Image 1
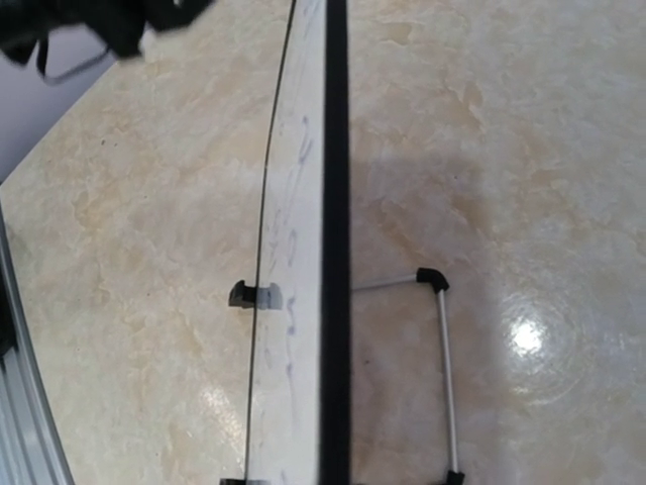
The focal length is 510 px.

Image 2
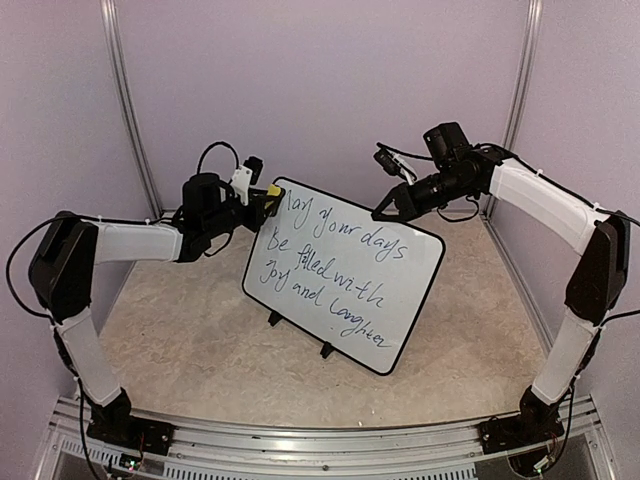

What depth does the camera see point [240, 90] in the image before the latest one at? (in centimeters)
53.2
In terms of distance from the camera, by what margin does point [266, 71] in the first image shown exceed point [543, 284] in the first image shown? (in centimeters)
19.4
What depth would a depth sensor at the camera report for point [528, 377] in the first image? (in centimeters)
31.4
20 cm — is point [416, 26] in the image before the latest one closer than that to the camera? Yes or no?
No
